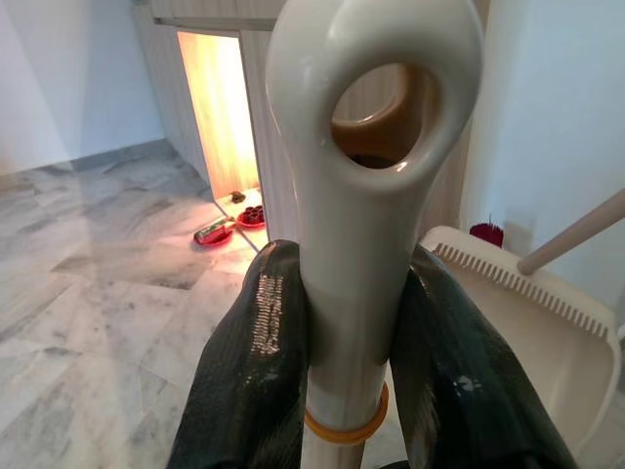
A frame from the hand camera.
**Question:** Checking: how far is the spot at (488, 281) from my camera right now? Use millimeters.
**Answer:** The spot at (488, 281) sits about 463 millimeters away.

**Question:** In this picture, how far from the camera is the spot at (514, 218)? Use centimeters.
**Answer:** Around 101.0 centimeters.

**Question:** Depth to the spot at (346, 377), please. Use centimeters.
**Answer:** I'd say 8.7 centimeters.

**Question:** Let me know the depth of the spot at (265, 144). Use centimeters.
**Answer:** 108.9 centimeters.

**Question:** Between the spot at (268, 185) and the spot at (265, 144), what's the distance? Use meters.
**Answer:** Looks like 0.135 meters.

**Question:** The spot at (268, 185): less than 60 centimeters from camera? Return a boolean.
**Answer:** false

